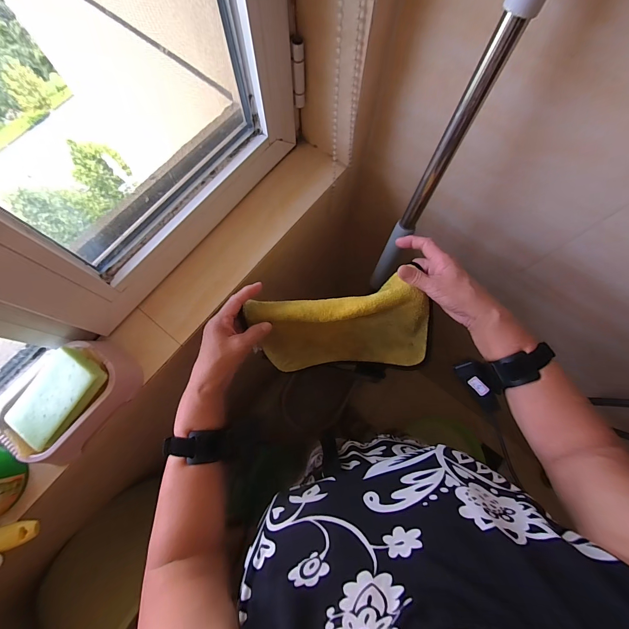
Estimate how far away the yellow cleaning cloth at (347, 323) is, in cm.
48.7
